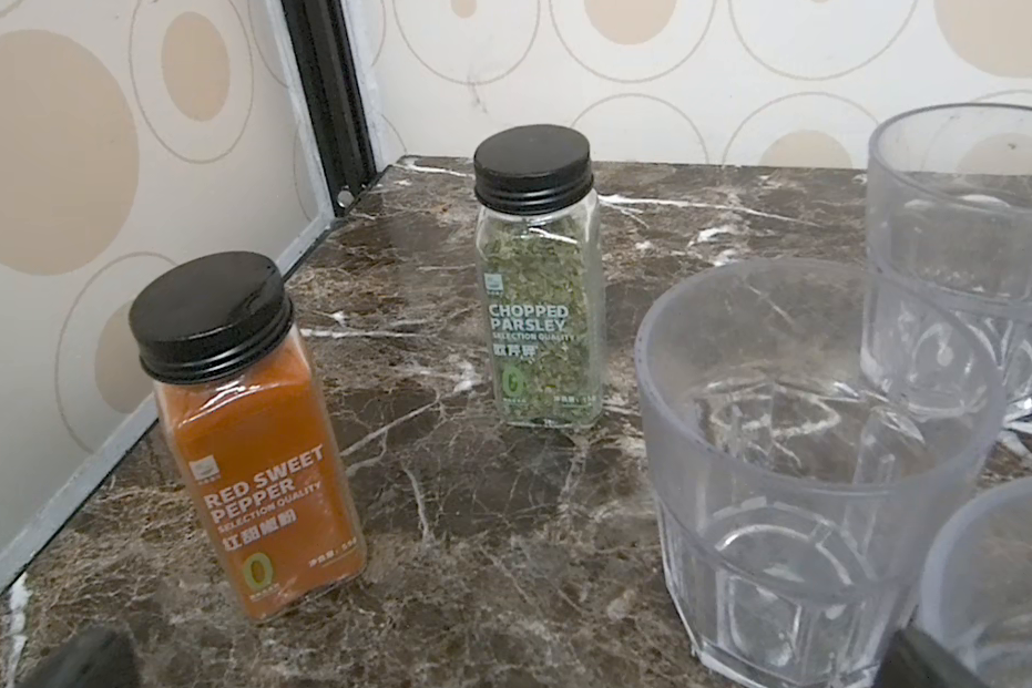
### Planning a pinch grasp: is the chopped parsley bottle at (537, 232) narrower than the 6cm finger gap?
yes

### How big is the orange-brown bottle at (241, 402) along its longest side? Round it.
11cm

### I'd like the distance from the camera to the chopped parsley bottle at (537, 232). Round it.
26cm

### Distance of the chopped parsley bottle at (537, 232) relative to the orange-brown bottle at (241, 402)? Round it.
11cm

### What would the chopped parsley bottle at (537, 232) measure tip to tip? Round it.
11cm

